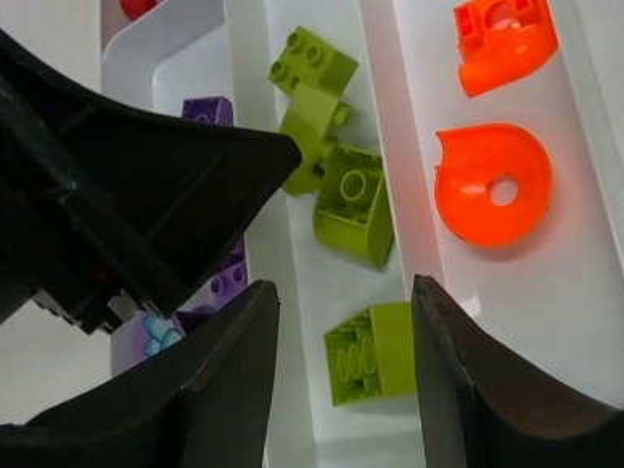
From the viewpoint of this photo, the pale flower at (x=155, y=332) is 12.9 in away.
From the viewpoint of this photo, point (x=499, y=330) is 9.6 in away.
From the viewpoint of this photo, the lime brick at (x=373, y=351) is 9.1 in away.
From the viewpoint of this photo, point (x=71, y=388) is 16.9 in away.
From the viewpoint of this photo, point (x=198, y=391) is 3.4 in away.
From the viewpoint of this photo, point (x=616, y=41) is 9.1 in away.
